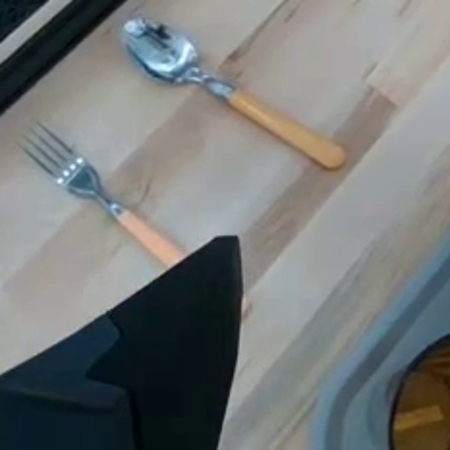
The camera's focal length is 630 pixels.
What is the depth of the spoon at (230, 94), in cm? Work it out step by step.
Actual span: about 19.4 cm
Opposite edges: (124, 30), (343, 164)
Apparent span = sqrt((343 - 124)^2 + (164 - 30)^2) = 257 px
Distance = focal length * actual span / apparent span = 630 * 19.4 / 257 = 47.6 cm
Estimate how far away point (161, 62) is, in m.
0.47
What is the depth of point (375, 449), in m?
0.40
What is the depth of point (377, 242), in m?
0.45
